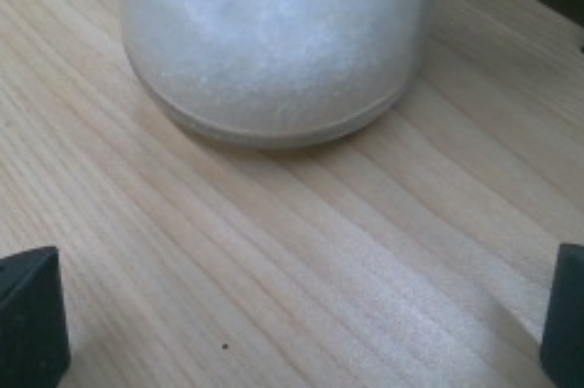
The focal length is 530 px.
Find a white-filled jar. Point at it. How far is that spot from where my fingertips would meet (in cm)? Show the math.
Where the fingertips would meet: pixel (293, 262), depth ≈ 11.2 cm
White-filled jar: pixel (279, 20), depth ≈ 11.3 cm
Ahead = object depth - fingertip depth = 11.3 - 11.2 = 0.1 cm
Right of the fingertips ≈ -0.3 cm
Down from the fingertips ≈ -5.1 cm
Distance = √(ahead² + right² + down²) = √(0.1² + (-0.3)² + (-5.1)²) = 5.1 cm
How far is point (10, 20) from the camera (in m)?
0.173
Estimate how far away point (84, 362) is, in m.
0.118
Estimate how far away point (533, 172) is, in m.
0.142
